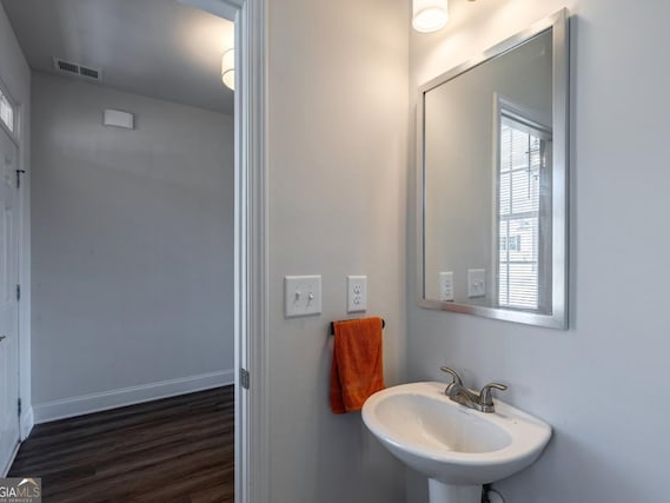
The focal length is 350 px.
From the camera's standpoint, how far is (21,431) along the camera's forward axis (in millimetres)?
2509

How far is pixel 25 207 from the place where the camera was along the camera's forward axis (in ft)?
8.51

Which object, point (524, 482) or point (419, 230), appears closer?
point (524, 482)

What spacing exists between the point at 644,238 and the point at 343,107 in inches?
39.9

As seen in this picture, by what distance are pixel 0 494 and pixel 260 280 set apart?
134cm

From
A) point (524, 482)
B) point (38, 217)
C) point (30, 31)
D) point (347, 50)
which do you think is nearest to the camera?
point (524, 482)

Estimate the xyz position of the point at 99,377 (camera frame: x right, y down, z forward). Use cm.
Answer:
(-195, 105, 299)

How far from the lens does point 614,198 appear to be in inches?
34.6

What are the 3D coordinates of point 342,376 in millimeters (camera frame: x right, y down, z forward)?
(27, 446, 1264)

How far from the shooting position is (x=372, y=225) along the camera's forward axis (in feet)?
4.66

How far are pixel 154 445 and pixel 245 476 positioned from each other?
1.72 metres

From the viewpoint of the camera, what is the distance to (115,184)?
119 inches

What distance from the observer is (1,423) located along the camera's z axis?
2091 mm

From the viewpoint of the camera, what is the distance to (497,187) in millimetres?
1210

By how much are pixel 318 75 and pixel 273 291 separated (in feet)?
2.60

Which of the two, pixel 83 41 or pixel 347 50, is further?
pixel 83 41

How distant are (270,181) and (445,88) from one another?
78cm

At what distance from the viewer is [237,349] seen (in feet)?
3.92

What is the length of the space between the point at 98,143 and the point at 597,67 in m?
3.35

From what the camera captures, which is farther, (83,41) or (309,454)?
(83,41)

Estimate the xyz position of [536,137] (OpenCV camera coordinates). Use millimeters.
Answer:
(616, -349, 1068)

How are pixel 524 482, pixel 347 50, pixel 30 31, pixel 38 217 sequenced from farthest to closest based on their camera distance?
pixel 38 217 > pixel 30 31 > pixel 347 50 > pixel 524 482

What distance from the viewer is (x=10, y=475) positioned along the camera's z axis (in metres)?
2.15
